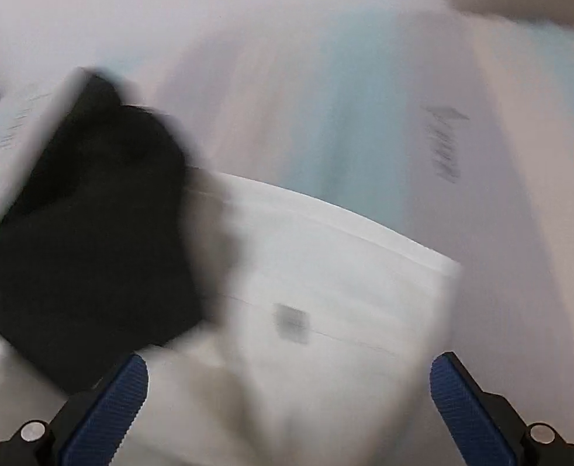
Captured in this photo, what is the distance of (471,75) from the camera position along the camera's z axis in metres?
0.460

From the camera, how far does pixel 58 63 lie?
0.875 m

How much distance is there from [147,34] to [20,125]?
42.2 cm

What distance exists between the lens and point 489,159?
36.3cm

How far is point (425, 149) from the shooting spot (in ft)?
1.281

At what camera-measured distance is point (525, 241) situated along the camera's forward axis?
28.8 centimetres

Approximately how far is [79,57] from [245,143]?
81.5cm

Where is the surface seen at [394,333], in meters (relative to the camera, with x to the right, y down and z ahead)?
(0.065, 0.060, 0.203)

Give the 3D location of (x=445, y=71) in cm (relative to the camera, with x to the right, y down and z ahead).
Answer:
(24.1, -25.3, 47.4)

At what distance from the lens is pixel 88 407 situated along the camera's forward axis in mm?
71

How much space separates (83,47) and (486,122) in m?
1.041

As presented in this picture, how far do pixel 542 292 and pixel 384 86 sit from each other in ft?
1.163

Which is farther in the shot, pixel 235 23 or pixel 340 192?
pixel 235 23

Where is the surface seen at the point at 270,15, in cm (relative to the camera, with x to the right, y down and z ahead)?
(-3.9, -50.6, 72.1)

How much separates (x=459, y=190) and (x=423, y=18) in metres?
0.464

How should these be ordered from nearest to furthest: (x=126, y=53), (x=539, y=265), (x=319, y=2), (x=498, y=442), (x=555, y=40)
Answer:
1. (x=498, y=442)
2. (x=539, y=265)
3. (x=555, y=40)
4. (x=319, y=2)
5. (x=126, y=53)

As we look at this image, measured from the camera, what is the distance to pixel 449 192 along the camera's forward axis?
0.347m

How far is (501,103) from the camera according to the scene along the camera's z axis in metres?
0.415

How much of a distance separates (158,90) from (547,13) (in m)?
0.856

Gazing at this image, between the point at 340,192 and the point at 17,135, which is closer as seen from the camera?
the point at 340,192

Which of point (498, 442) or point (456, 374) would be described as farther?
point (456, 374)

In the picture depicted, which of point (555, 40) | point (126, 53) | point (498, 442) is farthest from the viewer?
point (126, 53)

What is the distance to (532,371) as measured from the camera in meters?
0.208
